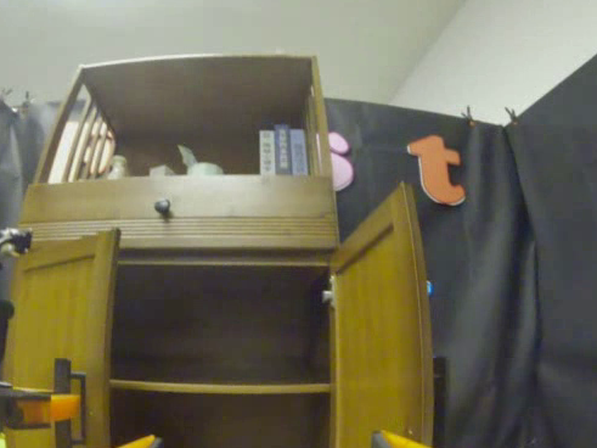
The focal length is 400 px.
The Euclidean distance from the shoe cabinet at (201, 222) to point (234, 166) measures 54.3 cm.
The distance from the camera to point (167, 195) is 63.3 cm.
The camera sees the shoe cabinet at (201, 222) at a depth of 61.6 cm.
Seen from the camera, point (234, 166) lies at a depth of 112.4 cm.
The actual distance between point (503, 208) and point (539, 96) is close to 61.7 cm.
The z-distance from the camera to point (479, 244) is 111.5 cm.
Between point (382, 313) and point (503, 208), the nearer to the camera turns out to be point (382, 313).
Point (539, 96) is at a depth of 127.4 cm.
